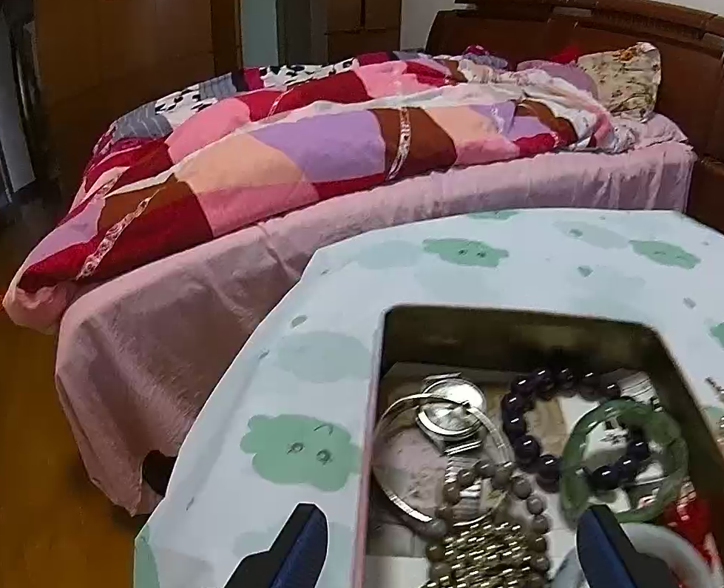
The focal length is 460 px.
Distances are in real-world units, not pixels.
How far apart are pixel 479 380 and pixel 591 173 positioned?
1.091 meters

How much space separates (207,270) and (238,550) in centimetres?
63.0

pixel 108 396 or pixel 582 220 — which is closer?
pixel 582 220

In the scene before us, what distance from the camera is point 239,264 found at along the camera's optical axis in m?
0.761

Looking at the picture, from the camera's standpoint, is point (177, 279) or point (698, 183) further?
point (698, 183)

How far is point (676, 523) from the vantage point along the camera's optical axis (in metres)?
0.143

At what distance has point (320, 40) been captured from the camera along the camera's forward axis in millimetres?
2933

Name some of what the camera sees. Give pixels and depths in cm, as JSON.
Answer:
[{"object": "watch", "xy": [445, 408], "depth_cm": 21.1}, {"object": "bed", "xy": [371, 164], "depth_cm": 90.0}]

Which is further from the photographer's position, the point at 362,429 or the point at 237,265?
the point at 237,265

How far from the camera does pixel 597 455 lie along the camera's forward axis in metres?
0.190

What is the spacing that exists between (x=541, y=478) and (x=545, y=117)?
49.55 inches

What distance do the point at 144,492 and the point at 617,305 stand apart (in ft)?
2.939

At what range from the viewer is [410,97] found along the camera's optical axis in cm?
113.5

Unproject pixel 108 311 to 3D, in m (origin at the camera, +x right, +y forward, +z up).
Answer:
(-0.423, 0.673, -0.006)

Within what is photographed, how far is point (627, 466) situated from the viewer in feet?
0.565

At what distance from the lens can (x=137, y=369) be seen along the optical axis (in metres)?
0.719

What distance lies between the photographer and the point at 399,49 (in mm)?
3313

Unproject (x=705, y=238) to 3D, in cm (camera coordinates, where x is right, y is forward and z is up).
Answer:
(34.6, 37.5, 7.8)
